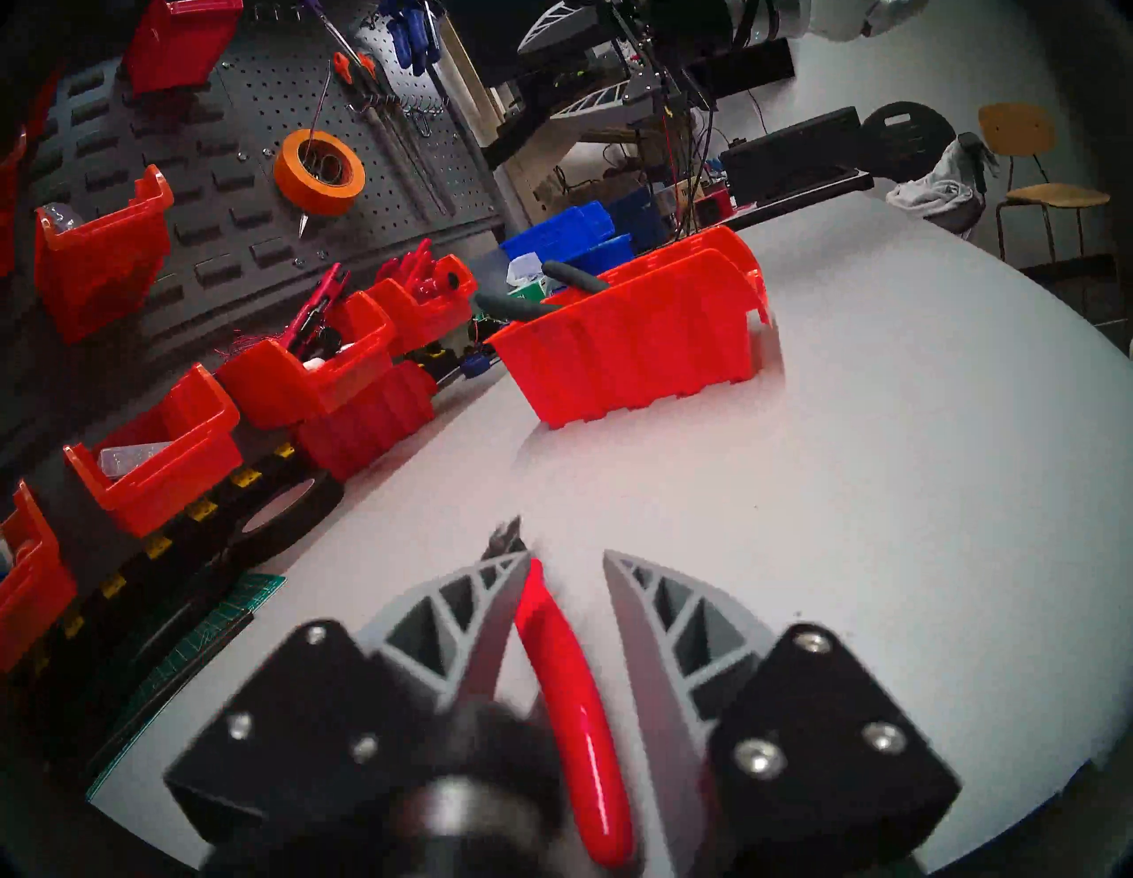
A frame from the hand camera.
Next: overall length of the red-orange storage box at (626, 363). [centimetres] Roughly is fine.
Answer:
15 cm
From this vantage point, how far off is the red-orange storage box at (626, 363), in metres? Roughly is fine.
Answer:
0.25 m
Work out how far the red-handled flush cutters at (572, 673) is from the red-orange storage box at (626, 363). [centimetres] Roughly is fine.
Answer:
18 cm
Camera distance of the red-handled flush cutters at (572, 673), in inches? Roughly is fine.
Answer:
4 in
